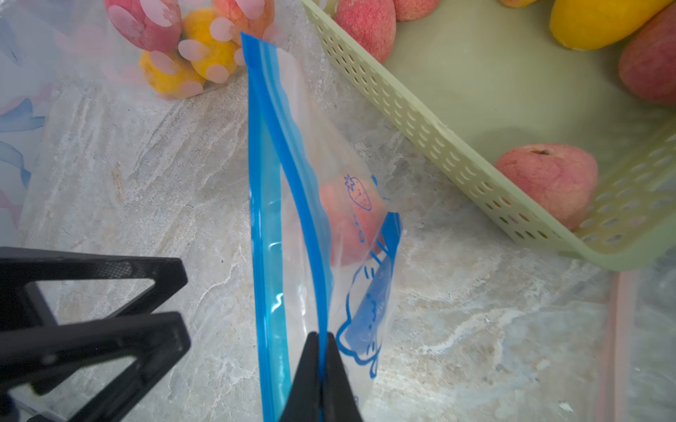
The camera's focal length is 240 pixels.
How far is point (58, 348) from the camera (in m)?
0.07
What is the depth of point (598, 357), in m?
0.19
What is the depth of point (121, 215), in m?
0.33
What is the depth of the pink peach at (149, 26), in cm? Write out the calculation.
Physical size ≈ 6.1 cm
Opposite edges: (113, 26), (180, 26)
Apparent size = 180 - 113 = 67 px
Distance from the camera = focal length · physical size / apparent size = 240 · 6.1 / 67 = 21.9 cm
